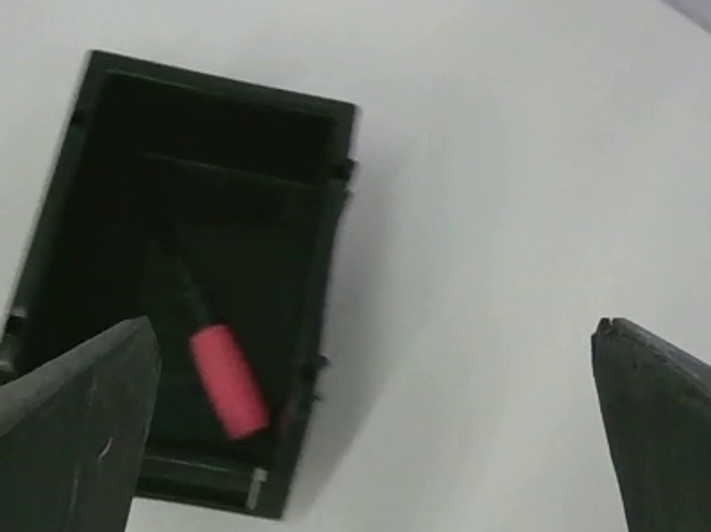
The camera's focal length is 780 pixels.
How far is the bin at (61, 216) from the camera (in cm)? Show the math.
Physical size: about 11.9 cm
Opposite edges: (27, 254), (324, 316)
Apparent size = sqrt((324 - 27)^2 + (316 - 254)^2) = 303 px
Depth = focal length * physical size / apparent size = 780 * 11.9 / 303 = 30.6 cm
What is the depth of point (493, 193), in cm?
42.9
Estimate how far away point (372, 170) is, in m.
0.421
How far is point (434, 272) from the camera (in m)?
0.409
